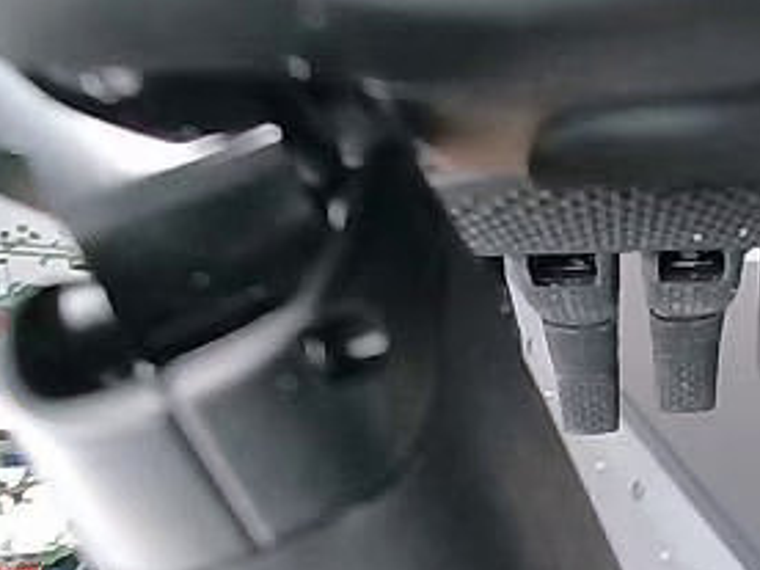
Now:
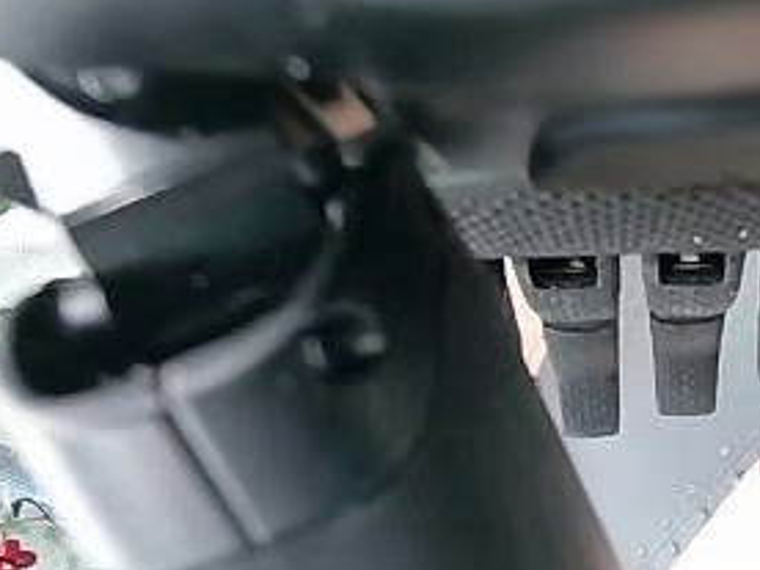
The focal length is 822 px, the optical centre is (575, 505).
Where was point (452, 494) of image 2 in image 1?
on the gripper
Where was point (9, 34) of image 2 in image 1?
on the gripper
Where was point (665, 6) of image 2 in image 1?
on the gripper
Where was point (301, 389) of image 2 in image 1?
on the gripper
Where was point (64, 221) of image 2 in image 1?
on the gripper
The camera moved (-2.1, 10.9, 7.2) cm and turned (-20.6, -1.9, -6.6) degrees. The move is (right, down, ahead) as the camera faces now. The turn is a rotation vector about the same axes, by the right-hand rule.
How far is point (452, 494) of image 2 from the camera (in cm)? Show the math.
Same point in image 1: it moves with the camera, so can't triangulate
Depth by eye ≈ 6.1 cm
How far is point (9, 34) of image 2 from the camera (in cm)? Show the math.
Same point in image 1: it moves with the camera, so can't triangulate
Depth by eye ≈ 4.6 cm
